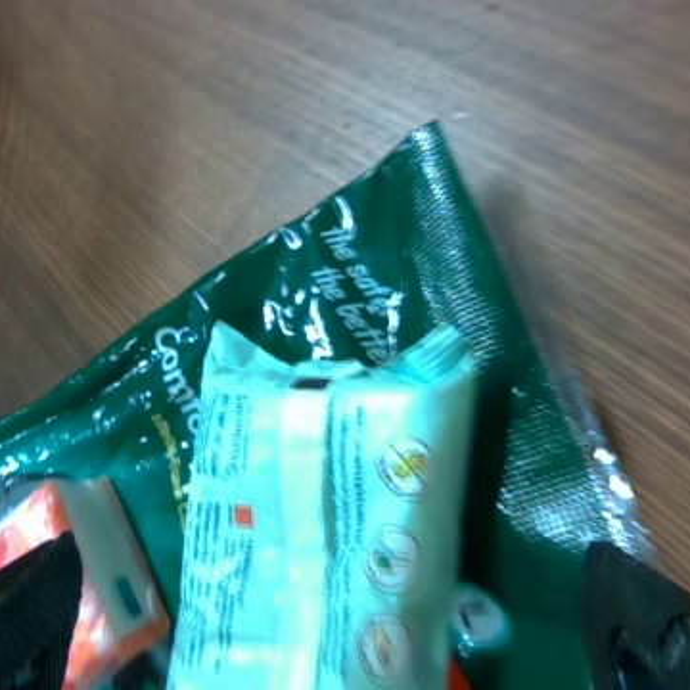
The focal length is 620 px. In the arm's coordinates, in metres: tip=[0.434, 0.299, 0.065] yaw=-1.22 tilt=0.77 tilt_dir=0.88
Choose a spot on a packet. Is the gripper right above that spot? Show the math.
Packet: pixel (328, 468)
Where the gripper would land: (413, 547)
Error right in the image: about -0.019 m
Error up in the image: about 0.017 m
Image right, in the arm's axes = (cos(yaw), sin(yaw)) = (cos(-1.22), sin(-1.22)) = (0.344, -0.939)
Image up, in the arm's axes = (-sin(yaw), cos(yaw)) = (0.939, 0.344)
Move = error right * image right + error up * image up = -0.019 * (0.344, -0.939) + 0.017 * (0.939, 0.344) = (0.009, 0.024) m
Target = tip + move = (0.434, 0.299) + (0.009, 0.024) = (0.443, 0.323) m
Length of the move = sqrt(0.009^2 + 0.024^2) = 0.026 m
Lined up (within 0.02 m)? 0.026 >= 0.02, so no
